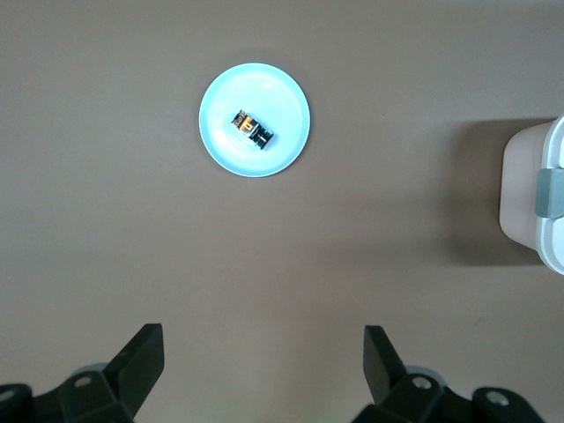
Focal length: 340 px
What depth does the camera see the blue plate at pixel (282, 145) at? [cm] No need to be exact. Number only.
58
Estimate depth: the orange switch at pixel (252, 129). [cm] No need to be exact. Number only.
55
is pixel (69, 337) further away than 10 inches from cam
Yes
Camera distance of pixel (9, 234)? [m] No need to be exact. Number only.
0.62
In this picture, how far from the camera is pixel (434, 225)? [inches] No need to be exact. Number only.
24
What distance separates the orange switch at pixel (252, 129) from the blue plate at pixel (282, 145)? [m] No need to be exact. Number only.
0.06
